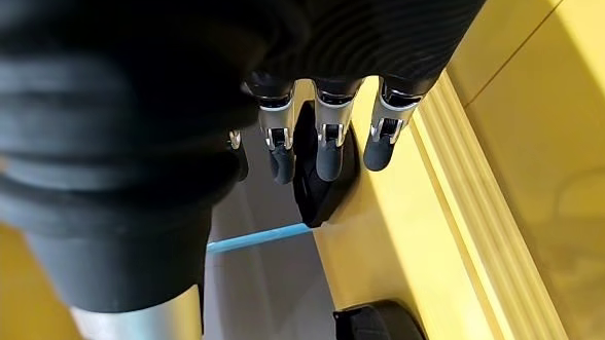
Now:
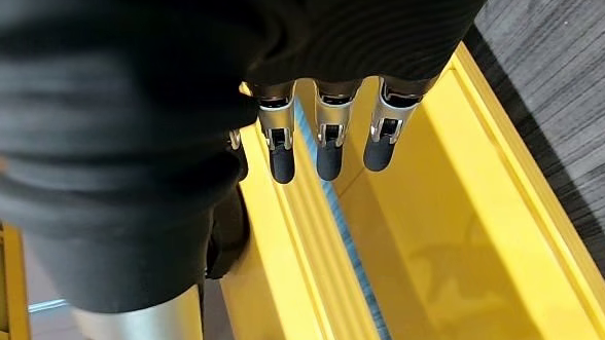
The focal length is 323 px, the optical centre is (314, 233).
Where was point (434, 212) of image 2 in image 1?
[565, 146]
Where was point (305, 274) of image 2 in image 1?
[444, 202]
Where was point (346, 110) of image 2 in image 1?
on the gripper
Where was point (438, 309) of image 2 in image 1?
[561, 262]
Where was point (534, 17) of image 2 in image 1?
out of view
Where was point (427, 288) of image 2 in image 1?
[547, 238]
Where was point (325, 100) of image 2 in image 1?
on the gripper
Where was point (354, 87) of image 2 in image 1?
on the gripper
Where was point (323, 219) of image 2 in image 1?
[464, 139]
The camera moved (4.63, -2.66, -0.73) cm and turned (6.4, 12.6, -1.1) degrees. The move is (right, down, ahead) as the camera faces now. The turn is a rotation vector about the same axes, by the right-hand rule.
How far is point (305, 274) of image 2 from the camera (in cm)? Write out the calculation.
Same point in image 1: (444, 202)
Lens distortion: small
Without the rotation = (444, 202) rotated by (-6.4, -12.6, 1.1) degrees = (367, 241)
Shift in x = 367 - 305 = 62 px
Pixels from centre = 367 - 314 = 53 px
Depth = (focal length * move right - pixels from centre * move ahead) / shift = (323 * 4.63 - 53 * (-0.73)) / 62 = (1495.49 - (-38.69)) / 62 = 1534.18 / 62 = 24.7 cm
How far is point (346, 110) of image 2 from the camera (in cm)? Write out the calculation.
Same point in image 1: it moves with the camera, so can't triangulate
Estimated depth ~ 14.3 cm
